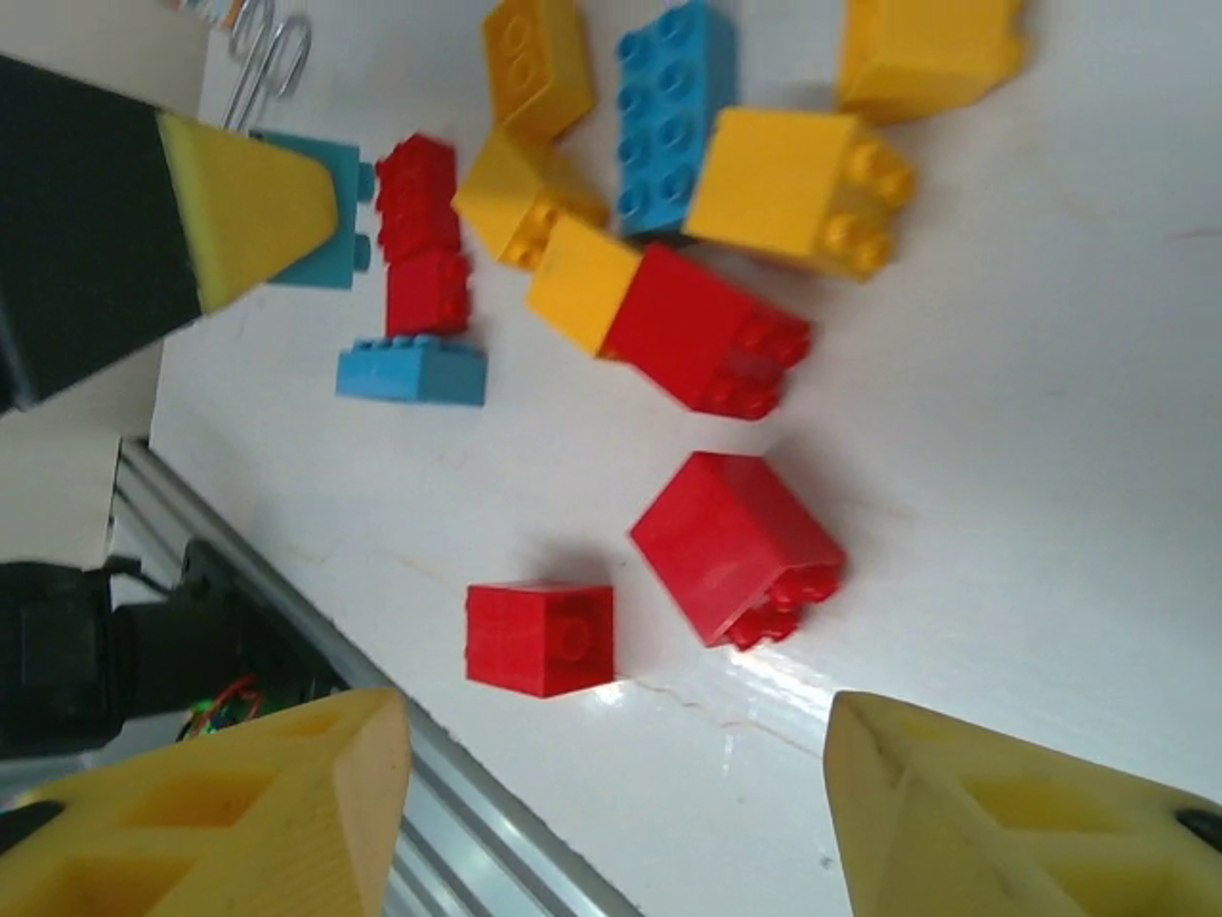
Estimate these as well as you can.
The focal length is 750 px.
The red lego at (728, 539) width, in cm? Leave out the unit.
4.8
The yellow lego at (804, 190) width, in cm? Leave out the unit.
3.3
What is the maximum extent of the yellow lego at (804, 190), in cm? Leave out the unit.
4.8
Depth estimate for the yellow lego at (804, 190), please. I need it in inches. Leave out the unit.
6.7
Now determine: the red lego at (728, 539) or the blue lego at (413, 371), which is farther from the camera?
blue lego
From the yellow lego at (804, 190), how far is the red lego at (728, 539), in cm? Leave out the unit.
8.3
